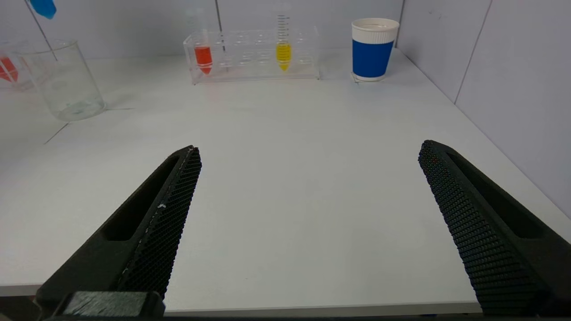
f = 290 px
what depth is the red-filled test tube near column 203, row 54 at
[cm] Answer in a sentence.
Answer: From where the picture was taken, the red-filled test tube near column 203, row 54 is about 51.6 centimeters away.
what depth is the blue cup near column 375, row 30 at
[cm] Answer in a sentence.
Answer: From where the picture was taken, the blue cup near column 375, row 30 is about 45.4 centimeters away.
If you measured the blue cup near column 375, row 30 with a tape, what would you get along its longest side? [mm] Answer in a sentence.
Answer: The maximum extent of the blue cup near column 375, row 30 is roughly 108 millimeters.
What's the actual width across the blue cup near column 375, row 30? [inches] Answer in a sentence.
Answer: The blue cup near column 375, row 30 measures 2.5 inches across.
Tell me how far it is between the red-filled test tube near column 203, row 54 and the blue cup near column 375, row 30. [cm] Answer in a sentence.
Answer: A straight line from the red-filled test tube near column 203, row 54 to the blue cup near column 375, row 30 would be 29.6 centimeters long.
